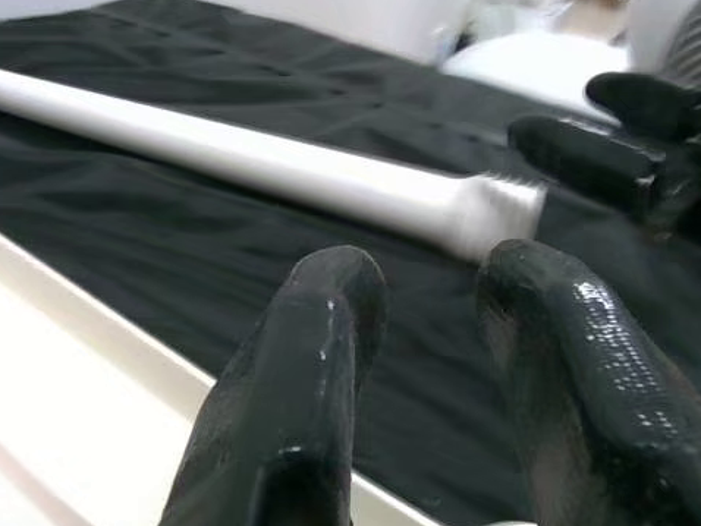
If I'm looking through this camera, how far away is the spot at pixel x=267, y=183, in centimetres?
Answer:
I'd estimate 35 centimetres.
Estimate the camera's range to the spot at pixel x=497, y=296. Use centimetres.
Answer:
9 centimetres, roughly.
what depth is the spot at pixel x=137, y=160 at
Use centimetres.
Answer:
The camera is 37 centimetres from the spot at pixel x=137, y=160.
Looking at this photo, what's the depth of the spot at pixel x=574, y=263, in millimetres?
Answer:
About 80 millimetres from the camera.
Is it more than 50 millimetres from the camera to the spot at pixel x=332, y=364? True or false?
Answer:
true
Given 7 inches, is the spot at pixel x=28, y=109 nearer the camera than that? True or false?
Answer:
false
